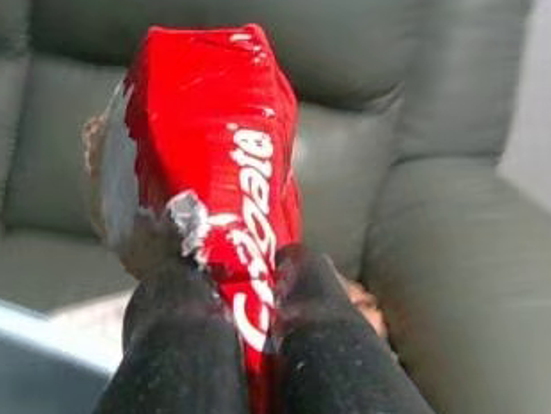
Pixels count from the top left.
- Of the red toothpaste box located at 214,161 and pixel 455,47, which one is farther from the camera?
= pixel 455,47
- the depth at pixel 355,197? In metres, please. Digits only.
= 0.977
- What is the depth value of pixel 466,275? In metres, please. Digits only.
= 0.832
